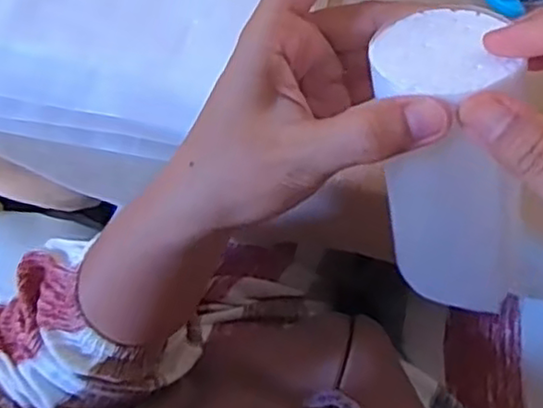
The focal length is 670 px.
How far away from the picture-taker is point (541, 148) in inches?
8.13

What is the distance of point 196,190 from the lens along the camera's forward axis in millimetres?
259

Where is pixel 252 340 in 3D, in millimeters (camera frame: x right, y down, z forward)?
(-12, 84, 447)

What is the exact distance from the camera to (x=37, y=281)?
1.144ft

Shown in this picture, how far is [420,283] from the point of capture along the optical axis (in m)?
0.299

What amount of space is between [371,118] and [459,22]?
59mm

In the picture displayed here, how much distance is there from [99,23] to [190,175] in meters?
0.181

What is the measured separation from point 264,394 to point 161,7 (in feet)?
0.770

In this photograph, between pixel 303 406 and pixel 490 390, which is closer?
pixel 303 406

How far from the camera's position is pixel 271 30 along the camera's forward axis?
0.797 ft

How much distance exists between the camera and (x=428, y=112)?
0.216 metres

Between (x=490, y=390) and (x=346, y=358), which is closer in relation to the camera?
(x=346, y=358)

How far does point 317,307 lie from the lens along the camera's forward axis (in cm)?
49.3

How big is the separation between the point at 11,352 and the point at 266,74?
0.215 meters

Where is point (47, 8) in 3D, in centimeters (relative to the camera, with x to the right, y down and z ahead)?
(-13.8, -12.0, 39.5)

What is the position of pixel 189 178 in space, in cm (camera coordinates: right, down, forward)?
(-3.2, -1.1, 25.9)

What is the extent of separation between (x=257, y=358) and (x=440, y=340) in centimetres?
14.1

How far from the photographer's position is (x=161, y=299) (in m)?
0.309

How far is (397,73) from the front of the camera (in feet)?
0.741

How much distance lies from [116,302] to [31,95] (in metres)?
0.151
